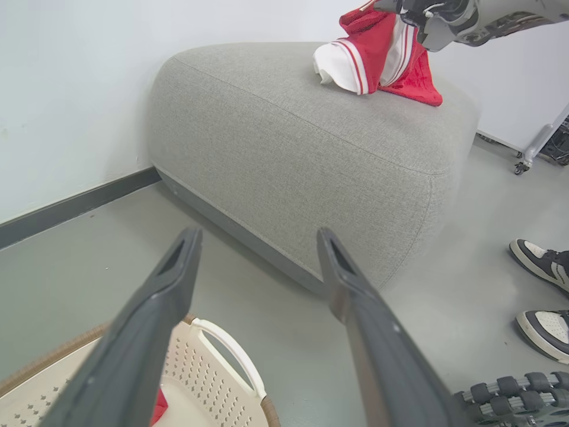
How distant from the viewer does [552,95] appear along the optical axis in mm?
1363

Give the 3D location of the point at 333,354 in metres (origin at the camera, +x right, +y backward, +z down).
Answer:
(0.084, -0.487, 0.243)

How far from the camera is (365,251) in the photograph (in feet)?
1.32

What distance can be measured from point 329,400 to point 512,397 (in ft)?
0.76

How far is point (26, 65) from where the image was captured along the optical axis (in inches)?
14.16

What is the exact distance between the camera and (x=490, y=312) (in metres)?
0.67

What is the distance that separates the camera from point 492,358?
0.57 m

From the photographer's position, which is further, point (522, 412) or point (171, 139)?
point (171, 139)

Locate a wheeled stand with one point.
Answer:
[557, 142]

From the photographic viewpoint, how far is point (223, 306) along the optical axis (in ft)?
1.61

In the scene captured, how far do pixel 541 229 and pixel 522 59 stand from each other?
2.659 ft

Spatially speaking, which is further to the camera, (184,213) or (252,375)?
(184,213)

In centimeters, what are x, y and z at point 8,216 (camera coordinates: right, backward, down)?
(-47.0, -42.8, 0.3)

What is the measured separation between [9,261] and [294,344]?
1.671 feet

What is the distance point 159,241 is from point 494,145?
74.91 inches

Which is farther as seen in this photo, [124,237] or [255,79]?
[124,237]

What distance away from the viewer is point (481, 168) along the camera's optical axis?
54.01 inches

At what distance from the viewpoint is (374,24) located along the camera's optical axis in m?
0.43
